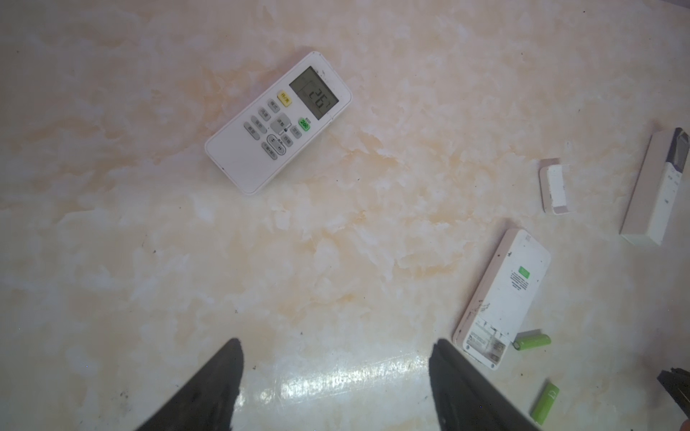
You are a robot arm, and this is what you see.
1. If the image is turned a quarter turn clockwise, does the white remote control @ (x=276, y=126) end up lower or higher than the lime-green battery @ (x=547, y=398)? Answer in JSON.
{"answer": "higher"}
2. Shifting my gaze from the white remote control to the lime-green battery @ (x=547, y=398) in this shot, do my eyes move left or right? Answer in JSON.
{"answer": "right"}
